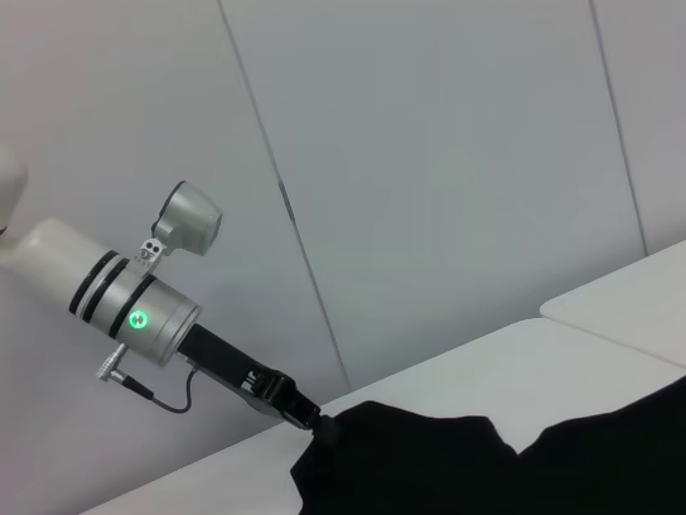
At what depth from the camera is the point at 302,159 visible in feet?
2.60

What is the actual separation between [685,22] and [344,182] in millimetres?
442

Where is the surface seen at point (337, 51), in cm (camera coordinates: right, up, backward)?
(-0.6, 21.1, -78.1)

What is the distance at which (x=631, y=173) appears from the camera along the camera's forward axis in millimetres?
905

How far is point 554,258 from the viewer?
2.944ft

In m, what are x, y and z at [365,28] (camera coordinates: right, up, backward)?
(0.023, 0.235, -0.784)

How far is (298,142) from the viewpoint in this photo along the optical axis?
789mm

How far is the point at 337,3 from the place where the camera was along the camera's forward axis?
77.1 centimetres

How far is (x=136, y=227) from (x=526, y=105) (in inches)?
17.37

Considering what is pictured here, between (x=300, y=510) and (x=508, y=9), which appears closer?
(x=300, y=510)

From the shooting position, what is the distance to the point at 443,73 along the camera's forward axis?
2.682 ft

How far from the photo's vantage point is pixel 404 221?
0.84 metres

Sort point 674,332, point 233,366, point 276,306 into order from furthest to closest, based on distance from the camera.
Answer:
1. point 276,306
2. point 674,332
3. point 233,366

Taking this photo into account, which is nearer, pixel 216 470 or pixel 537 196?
pixel 216 470

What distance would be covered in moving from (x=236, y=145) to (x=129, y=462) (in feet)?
1.11

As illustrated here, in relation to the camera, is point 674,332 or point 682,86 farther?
point 682,86

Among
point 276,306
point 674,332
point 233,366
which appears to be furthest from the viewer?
point 276,306

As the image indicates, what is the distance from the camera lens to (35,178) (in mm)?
723

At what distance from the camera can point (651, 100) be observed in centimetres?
89.3

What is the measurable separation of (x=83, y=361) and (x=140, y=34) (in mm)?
320

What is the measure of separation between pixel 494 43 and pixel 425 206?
19.0 centimetres

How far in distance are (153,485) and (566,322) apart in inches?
17.27

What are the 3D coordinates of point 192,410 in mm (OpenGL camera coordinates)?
(-156, -158, -794)
